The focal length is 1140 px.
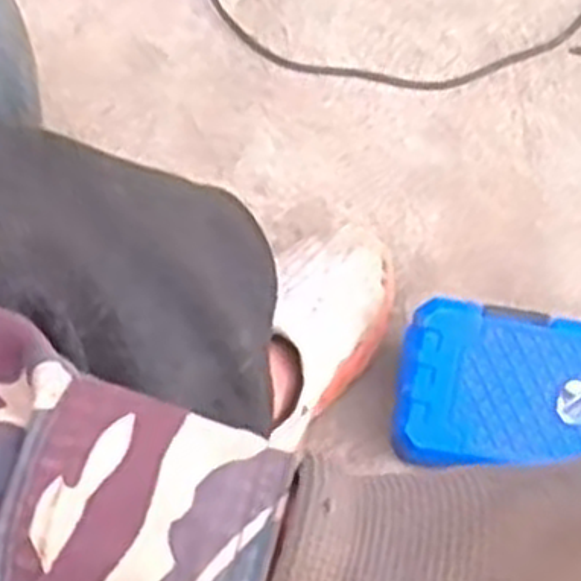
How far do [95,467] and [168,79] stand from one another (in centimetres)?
75.6

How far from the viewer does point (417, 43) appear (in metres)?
1.001

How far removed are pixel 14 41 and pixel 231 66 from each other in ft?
0.786

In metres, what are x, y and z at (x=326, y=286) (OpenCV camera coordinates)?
(0.025, -0.002, 0.807)

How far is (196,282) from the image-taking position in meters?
0.559

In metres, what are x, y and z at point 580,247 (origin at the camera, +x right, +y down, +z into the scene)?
(0.234, -0.034, 0.917)

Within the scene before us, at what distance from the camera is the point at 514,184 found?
942 millimetres

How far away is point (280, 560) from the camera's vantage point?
0.770 feet

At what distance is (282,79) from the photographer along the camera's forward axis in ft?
3.221

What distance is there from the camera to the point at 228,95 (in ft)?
3.187

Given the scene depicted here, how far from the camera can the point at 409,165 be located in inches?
37.12

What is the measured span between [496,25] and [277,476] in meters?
0.825

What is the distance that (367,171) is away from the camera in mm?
942

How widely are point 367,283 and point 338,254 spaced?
3.2 centimetres

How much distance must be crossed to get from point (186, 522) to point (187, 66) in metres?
0.780

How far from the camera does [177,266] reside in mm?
539

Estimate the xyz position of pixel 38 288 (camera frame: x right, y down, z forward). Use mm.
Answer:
(-81, 0, 370)
